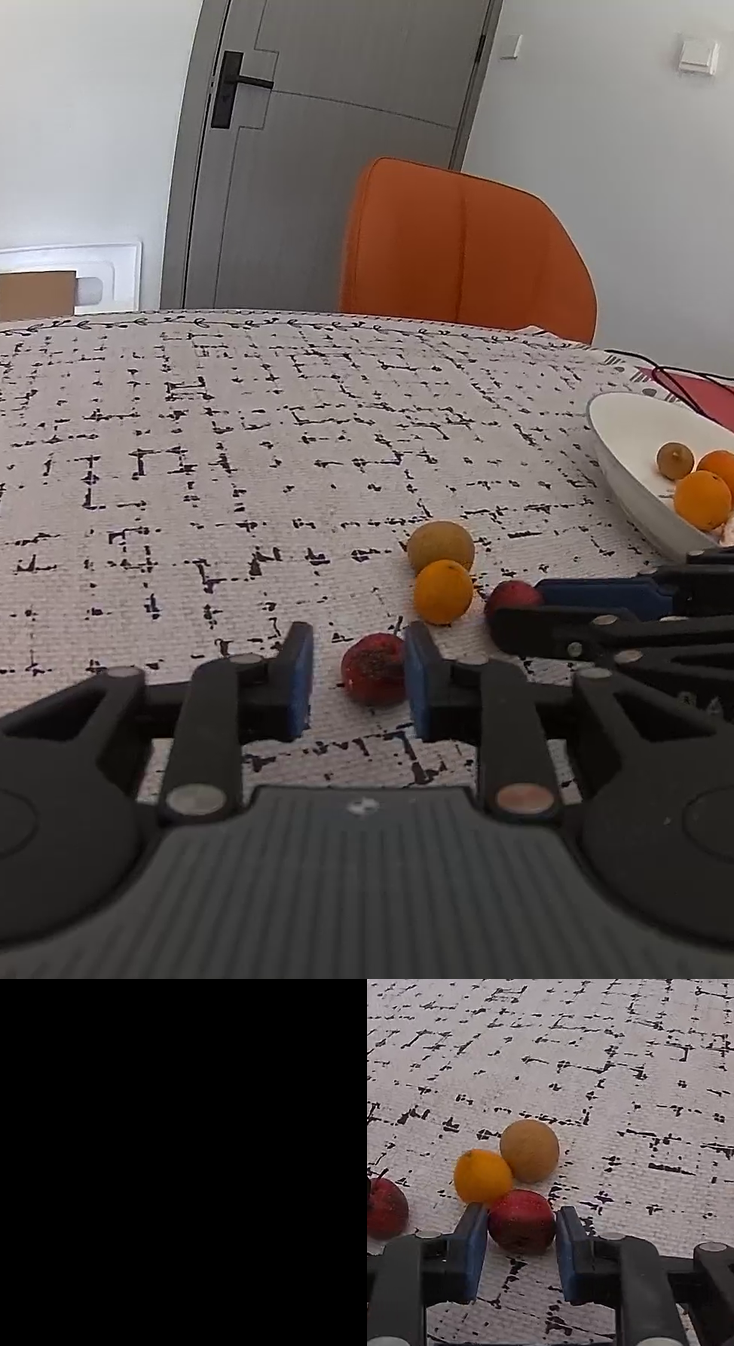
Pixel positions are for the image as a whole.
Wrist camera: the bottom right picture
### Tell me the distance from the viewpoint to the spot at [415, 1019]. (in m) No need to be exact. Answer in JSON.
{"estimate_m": 0.32}

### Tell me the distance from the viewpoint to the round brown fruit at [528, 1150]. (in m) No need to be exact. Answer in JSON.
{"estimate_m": 0.19}

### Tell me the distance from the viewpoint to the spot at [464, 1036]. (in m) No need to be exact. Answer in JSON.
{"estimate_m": 0.29}

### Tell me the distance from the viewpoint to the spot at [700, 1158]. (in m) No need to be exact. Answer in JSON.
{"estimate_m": 0.20}

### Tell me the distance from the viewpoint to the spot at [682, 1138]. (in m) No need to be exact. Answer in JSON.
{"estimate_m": 0.21}

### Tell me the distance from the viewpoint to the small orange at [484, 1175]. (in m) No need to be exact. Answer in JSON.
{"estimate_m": 0.17}

